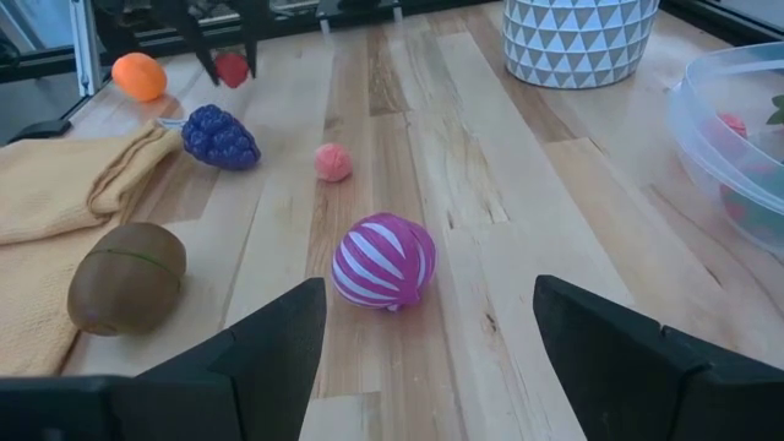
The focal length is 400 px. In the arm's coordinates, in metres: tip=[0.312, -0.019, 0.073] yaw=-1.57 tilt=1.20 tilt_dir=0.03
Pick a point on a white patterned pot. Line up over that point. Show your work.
White patterned pot: at (576, 41)
Spot straight below the gripper: (438, 424)
Error right in the picture: about 0.140 m
Error up in the picture: about 0.278 m
Picture right, in the arm's axes = (cos(yaw), sin(yaw)) = (cos(-1.57), sin(-1.57)) = (0.001, -1.000)
Picture up, in the arm's axes = (-sin(yaw), cos(yaw)) = (1.000, 0.001)
Move = error right * picture right + error up * picture up = 0.140 * (0.001, -1.000) + 0.278 * (1.000, 0.001) = (0.278, -0.140) m
Goal = tip + move = (0.312, -0.019) + (0.278, -0.140) = (0.590, -0.159) m
Length of the move = sqrt(0.278^2 + (-0.140)^2) = 0.311 m
Already lined up (within 0.02 m)? 0.311 >= 0.02, so no
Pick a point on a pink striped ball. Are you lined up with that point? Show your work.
Pink striped ball: at (385, 252)
Spot straight below the gripper: (438, 424)
Error right in the picture: about -0.018 m
Error up in the picture: about 0.061 m
Picture right, in the arm's axes = (cos(yaw), sin(yaw)) = (cos(-1.57), sin(-1.57)) = (0.001, -1.000)
Picture up, in the arm's axes = (-sin(yaw), cos(yaw)) = (1.000, 0.001)
Move = error right * picture right + error up * picture up = -0.018 * (0.001, -1.000) + 0.061 * (1.000, 0.001) = (0.061, 0.018) m
Goal = tip + move = (0.312, -0.019) + (0.061, 0.018) = (0.373, -0.001) m
Length of the move = sqrt(0.061^2 + 0.018^2) = 0.064 m
Lined up (within 0.02 m)? 0.064 >= 0.02, so no
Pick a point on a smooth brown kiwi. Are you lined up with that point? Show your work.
Smooth brown kiwi: at (124, 292)
Spot straight below the gripper: (438, 424)
Error right in the picture: about -0.155 m
Error up in the picture: about 0.059 m
Picture right, in the arm's axes = (cos(yaw), sin(yaw)) = (cos(-1.57), sin(-1.57)) = (0.001, -1.000)
Picture up, in the arm's axes = (-sin(yaw), cos(yaw)) = (1.000, 0.001)
Move = error right * picture right + error up * picture up = -0.155 * (0.001, -1.000) + 0.059 * (1.000, 0.001) = (0.059, 0.155) m
Goal = tip + move = (0.312, -0.019) + (0.059, 0.155) = (0.371, 0.136) m
Length of the move = sqrt(0.059^2 + 0.155^2) = 0.166 m
Lined up (within 0.02 m)? 0.166 >= 0.02, so no
